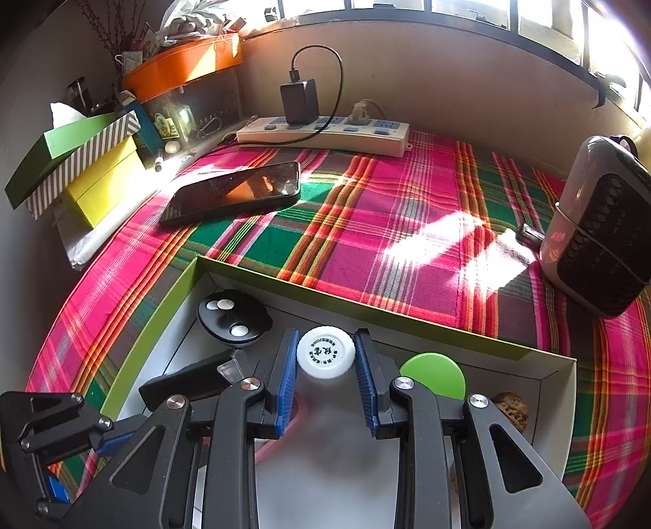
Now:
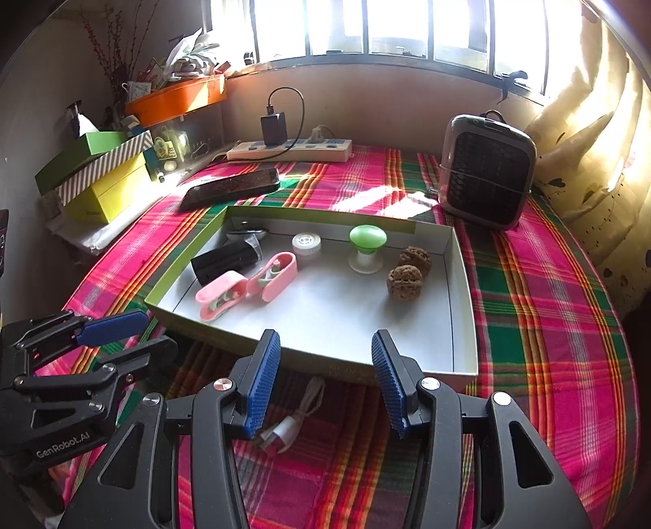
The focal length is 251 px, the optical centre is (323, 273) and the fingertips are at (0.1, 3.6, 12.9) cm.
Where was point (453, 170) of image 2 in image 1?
[580, 229]
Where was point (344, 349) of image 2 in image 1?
out of view
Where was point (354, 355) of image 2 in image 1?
out of view
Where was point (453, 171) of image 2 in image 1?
[580, 230]
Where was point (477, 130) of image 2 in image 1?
[629, 177]
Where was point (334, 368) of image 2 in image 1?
out of view
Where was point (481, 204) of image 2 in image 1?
[598, 284]
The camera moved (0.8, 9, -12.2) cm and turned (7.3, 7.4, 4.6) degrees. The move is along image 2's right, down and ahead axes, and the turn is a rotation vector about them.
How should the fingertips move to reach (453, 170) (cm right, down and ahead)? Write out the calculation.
Match in image 1: (580, 229)
Lens distortion: large, but it has little effect on this depth
Without the rotation = (580, 229) rotated by (-7.3, -7.4, -4.6) degrees = (515, 248)
Disparity in y = 248 − 170 = 78 px
Pixels from centre = 248 − 273 = -25 px
Depth = (focal length × move down − pixels from centre × move ahead) / disparity = (251 × 9 − (-25) × (-12.2)) / 78 = (2259 − 305) / 78 = 1954 / 78 = 25.1 cm
Right of the camera ≈ 15.4 cm
Down from the camera ≈ -12.1 cm
From the fingertips = (right, down, depth) − fingertips = (15.4, -12.1, 25.1) − (0.1, 3.6, 12.9) = (15.3, -15.7, 12.2) cm
Between the fingers? no
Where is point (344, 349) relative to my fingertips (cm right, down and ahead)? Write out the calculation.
Match in image 1: out of view, so can't triangulate
Depth by eye ≈ 17.4 cm
Right of the camera ≈ 1.5 cm
Down from the camera ≈ 5.5 cm
From the fingertips = (right, down, depth) − fingertips = (1.5, 5.5, 17.4) − (0.1, 3.6, 12.9) = (1.4, 1.9, 4.5) cm
Between the fingers? no
